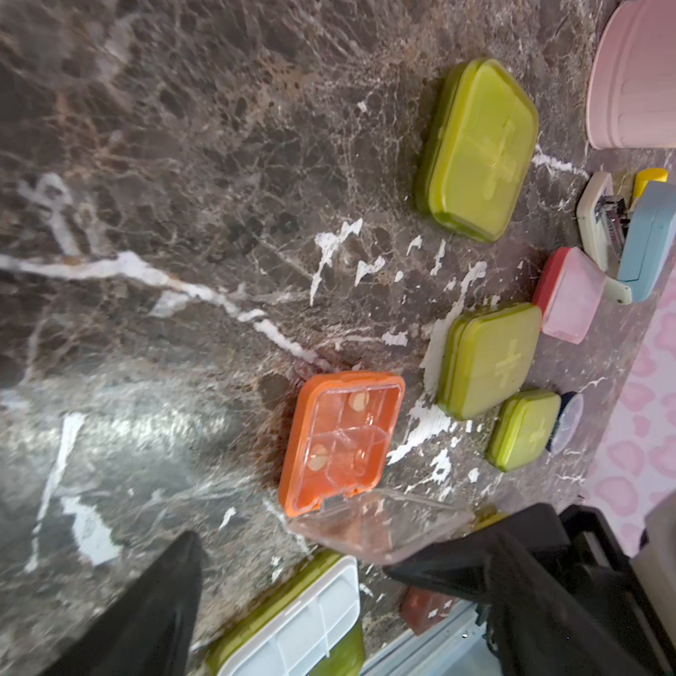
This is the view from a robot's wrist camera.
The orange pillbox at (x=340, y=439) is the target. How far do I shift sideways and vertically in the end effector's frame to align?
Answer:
0.001 m to the left; 0.042 m down
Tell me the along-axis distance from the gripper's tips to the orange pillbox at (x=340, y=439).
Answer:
approx. 0.087 m
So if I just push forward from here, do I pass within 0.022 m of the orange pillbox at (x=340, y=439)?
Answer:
no
